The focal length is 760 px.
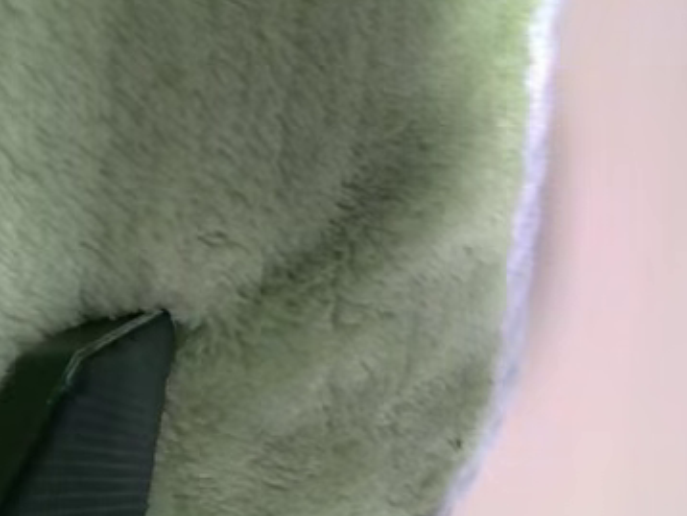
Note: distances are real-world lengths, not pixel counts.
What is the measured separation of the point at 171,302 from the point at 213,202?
0.043ft

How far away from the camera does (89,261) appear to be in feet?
0.27

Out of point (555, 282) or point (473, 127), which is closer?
point (473, 127)

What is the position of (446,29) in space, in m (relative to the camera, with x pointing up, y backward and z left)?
(0.034, -0.113, -0.015)

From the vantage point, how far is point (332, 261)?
0.11m

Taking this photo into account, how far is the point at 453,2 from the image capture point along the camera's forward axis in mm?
113

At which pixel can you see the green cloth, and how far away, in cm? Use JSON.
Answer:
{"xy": [154, 108], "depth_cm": 8.4}

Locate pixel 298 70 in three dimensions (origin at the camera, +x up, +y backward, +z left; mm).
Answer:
(23, -94, 5)

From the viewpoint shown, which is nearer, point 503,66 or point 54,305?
point 54,305

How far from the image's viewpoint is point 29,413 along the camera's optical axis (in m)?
0.07

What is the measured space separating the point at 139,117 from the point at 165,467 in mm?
46

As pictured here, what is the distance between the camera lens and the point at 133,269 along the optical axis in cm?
8.7

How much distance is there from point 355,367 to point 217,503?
0.03 meters

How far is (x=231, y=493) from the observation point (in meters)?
0.10

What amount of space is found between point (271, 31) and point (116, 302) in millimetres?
36

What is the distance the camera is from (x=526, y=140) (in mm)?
132

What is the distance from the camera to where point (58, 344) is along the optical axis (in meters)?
0.08

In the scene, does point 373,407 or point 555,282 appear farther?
point 555,282
